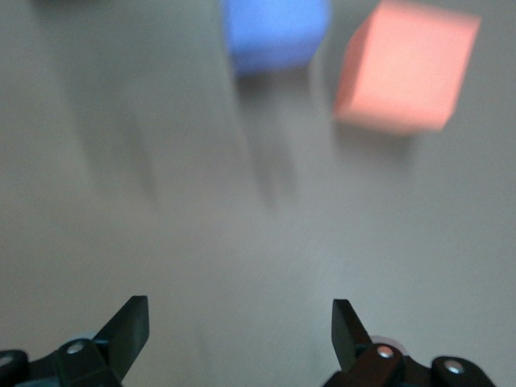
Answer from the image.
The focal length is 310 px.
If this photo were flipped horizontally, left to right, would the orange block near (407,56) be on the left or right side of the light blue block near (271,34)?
left

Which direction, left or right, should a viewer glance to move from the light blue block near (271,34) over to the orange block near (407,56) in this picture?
right

